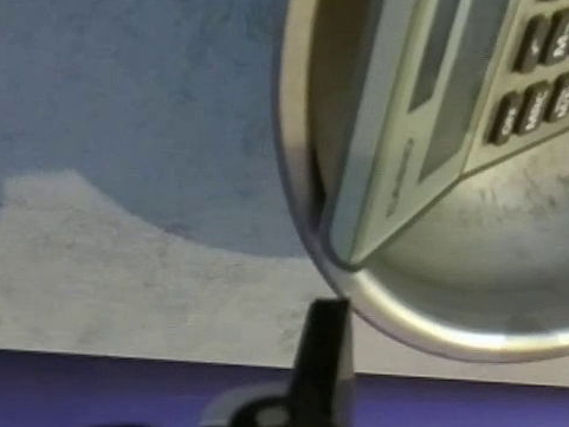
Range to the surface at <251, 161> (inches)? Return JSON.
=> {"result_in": 9.6}
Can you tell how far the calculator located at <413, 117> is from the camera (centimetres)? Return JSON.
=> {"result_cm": 15.4}
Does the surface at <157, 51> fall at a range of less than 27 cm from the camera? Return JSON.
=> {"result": true}
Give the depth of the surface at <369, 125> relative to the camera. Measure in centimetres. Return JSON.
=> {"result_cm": 14.6}
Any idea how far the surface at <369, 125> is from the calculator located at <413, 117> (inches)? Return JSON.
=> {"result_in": 0.5}
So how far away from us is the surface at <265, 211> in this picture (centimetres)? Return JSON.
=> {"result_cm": 25.9}
